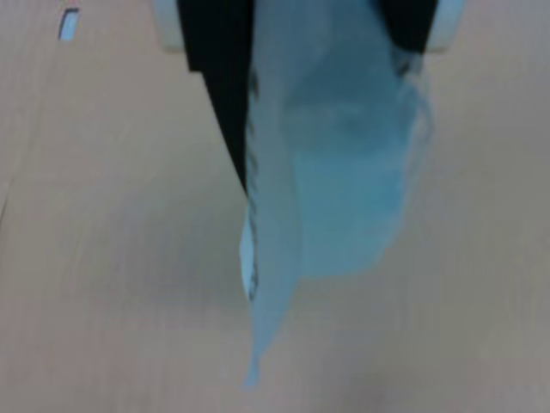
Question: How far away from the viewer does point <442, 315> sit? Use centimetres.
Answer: 22.5 centimetres.

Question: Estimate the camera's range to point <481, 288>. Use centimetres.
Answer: 23.2 centimetres.

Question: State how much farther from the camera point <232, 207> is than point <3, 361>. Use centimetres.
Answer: 4.3 centimetres.

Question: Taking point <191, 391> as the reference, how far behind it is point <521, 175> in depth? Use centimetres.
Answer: 6.3 centimetres.

